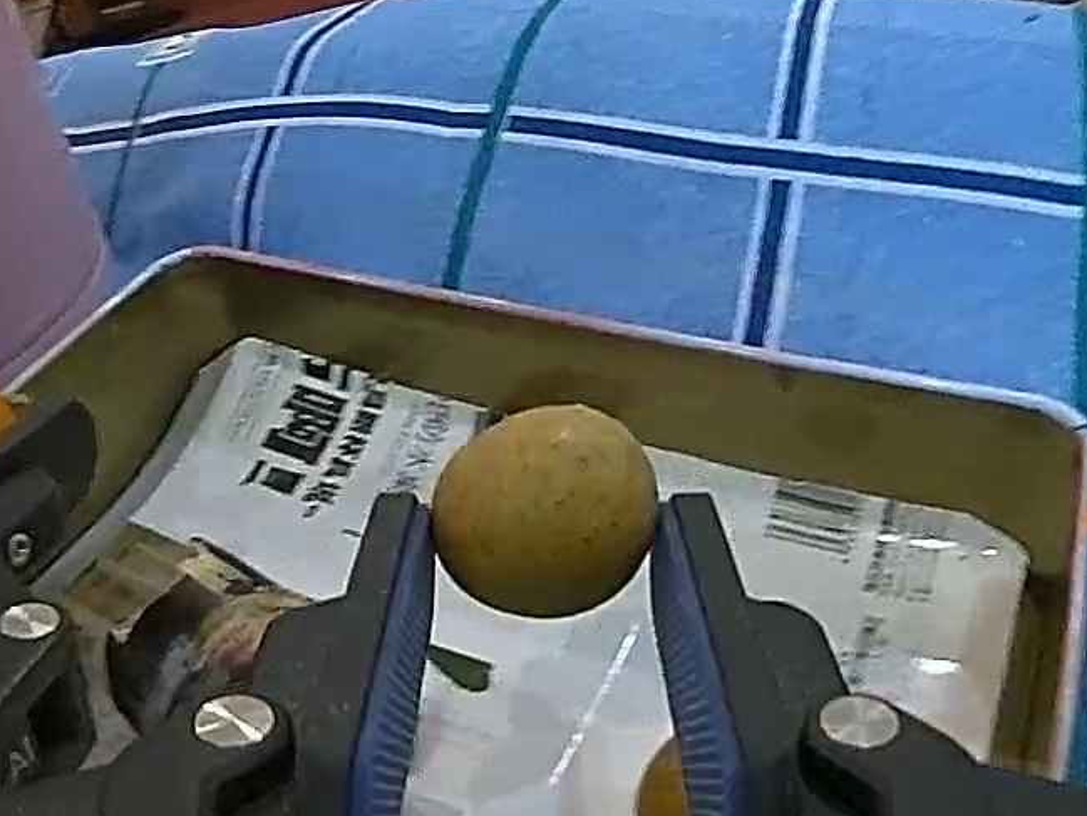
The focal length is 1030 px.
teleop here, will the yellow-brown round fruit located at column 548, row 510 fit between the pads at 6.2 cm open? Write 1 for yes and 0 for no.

1

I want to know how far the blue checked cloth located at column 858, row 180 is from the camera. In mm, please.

244 mm

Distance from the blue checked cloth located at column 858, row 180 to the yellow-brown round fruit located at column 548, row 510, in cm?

15.9 cm

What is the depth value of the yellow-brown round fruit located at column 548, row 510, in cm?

11.3 cm

